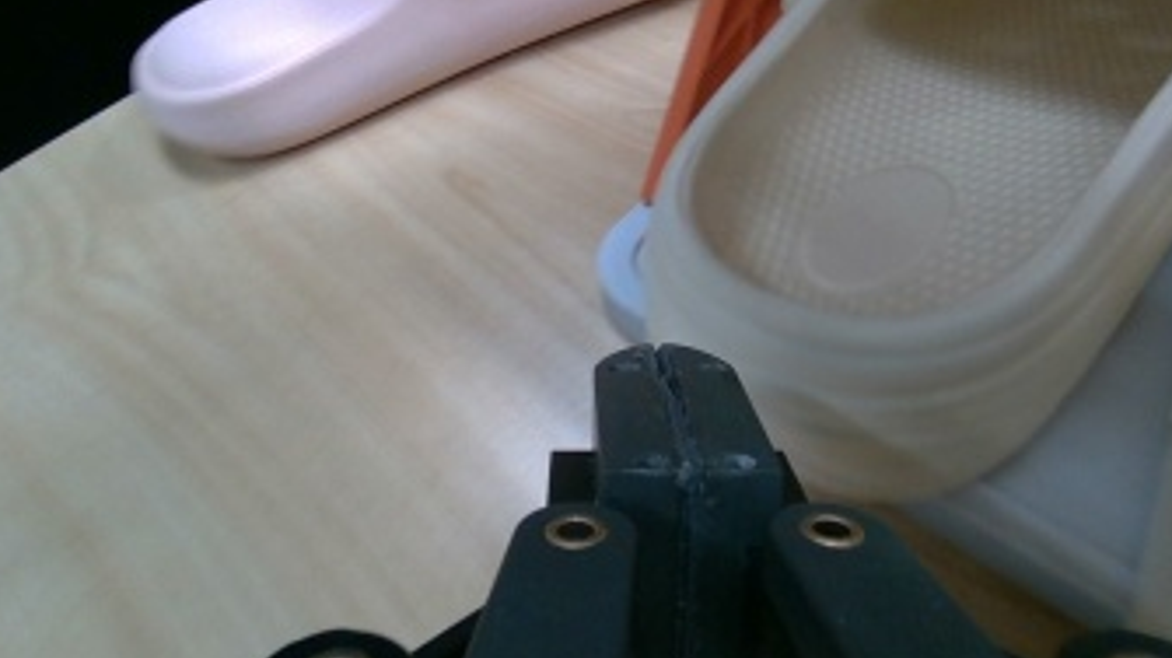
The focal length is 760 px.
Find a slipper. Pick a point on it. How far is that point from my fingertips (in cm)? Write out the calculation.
Where the fingertips would meet: at (656, 414), depth: about 11.2 cm
Slipper: at (949, 159), depth: about 15.7 cm
Ahead = object depth - fingertip depth = 15.7 - 11.2 = 4.5 cm
Right of the fingertips: about 6.4 cm
Down from the fingertips: about -5.0 cm
Total distance = sqrt(ahead^2 + right^2 + down^2) = sqrt(4.5^2 + 6.4^2 + (-5.0)^2) = 9.3 cm
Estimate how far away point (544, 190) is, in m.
0.24
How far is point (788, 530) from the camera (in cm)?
7.3
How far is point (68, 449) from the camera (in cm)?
21.2
